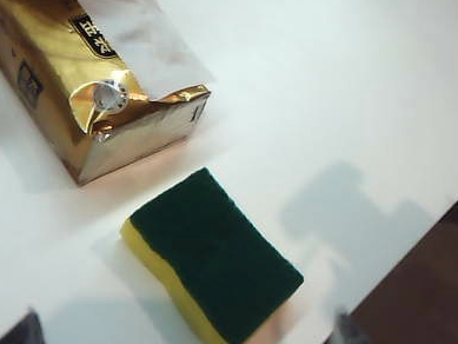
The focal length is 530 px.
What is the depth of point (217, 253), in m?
0.34
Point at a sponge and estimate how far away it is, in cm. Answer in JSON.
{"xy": [226, 279], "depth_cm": 32.8}
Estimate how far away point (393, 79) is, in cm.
57.2
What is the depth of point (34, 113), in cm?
36.5
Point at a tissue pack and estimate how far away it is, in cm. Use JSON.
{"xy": [83, 97], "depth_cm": 33.5}
